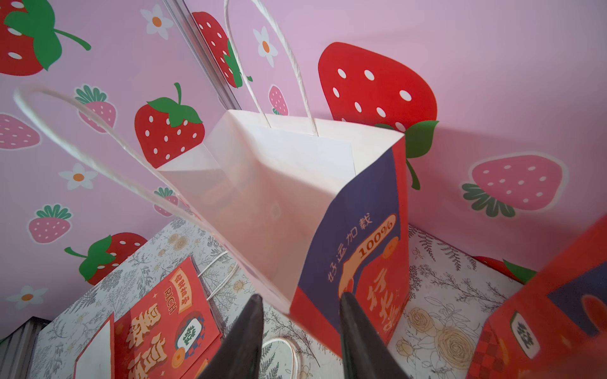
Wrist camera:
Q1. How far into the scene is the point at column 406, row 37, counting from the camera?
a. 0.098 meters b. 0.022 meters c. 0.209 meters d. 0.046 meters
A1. c

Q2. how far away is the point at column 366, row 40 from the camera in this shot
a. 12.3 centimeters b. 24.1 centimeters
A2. b

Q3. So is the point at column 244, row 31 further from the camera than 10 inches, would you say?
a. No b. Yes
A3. b

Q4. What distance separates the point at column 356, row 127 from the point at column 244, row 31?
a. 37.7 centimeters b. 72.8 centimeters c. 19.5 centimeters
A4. a

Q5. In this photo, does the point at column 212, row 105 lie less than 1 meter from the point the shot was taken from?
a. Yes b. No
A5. a

